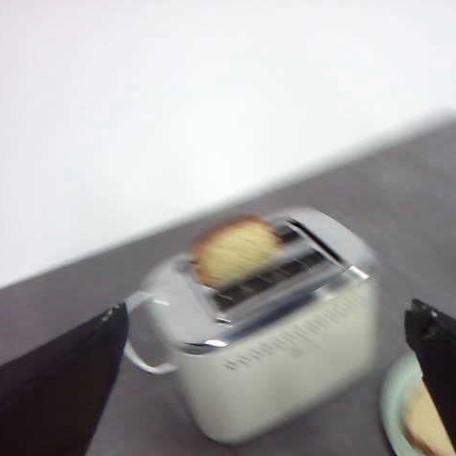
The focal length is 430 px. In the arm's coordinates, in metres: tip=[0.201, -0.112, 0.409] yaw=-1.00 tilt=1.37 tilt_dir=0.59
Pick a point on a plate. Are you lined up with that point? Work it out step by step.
Plate: pixel (404, 377)
Spot straight below the gripper: below the image
Error right in the image ≈ 0.027 m
Error up in the image ≈ -0.032 m (as if seen from straight overhead; perspective puts the point's pixel above the landing spot)
Image right, in the arm's axes = (cos(yaw), sin(yaw)) = (cos(-1.00), sin(-1.00)) = (0.540, -0.841)
Image up, in the arm's axes = (-sin(yaw), cos(yaw)) = (0.841, 0.540)
Move = error right · image right + error up · image up = 0.027 · (0.540, -0.841) + (-0.032) · (0.841, 0.540) = (-0.012, -0.040) m
New position = tip + move = (0.201, -0.112) + (-0.012, -0.040) = (0.189, -0.152) m
Distance to move = √((-0.012)² + (-0.040)²) = 0.042 m
Lined up (within 0.02 m)? 0.042 ≥ 0.02, so no
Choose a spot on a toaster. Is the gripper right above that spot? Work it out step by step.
Toaster: pixel (262, 346)
Spot straight below the gripper: below the image
Error right in the image ≈ -0.032 m
Error up in the image ≈ 0.222 m
Image right, in the arm's axes = (cos(yaw), sin(yaw)) = (cos(-1.00), sin(-1.00)) = (0.540, -0.841)
Image up, in the arm's axes = (-sin(yaw), cos(yaw)) = (0.841, 0.540)
Move = error right · image right + error up · image up = -0.032 · (0.540, -0.841) + 0.222 · (0.841, 0.540) = (0.169, 0.147) m
New position = tip + move = (0.201, -0.112) + (0.169, 0.147) = (0.370, 0.035) m
Distance to move = √(0.169² + 0.147²) = 0.224 m
Lined up (within 0.02 m)? 0.224 ≥ 0.02, so no
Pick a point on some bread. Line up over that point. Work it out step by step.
Bread: pixel (240, 246)
Spot straight below the gripper: below the image
Error right in the image ≈ -0.052 m
Error up in the image ≈ 0.328 m
Image right, in the arm's axes = (cos(yaw), sin(yaw)) = (cos(-1.00), sin(-1.00)) = (0.540, -0.841)
Image up, in the arm's axes = (-sin(yaw), cos(yaw)) = (0.841, 0.540)
Move = error right · image right + error up · image up = -0.052 · (0.540, -0.841) + 0.328 · (0.841, 0.540) = (0.248, 0.221) m
New position = tip + move = (0.201, -0.112) + (0.248, 0.221) = (0.449, 0.109) m
Distance to move = √(0.248² + 0.221²) = 0.332 m
Lined up already (within 0.02 m)? 0.332 ≥ 0.02, so no
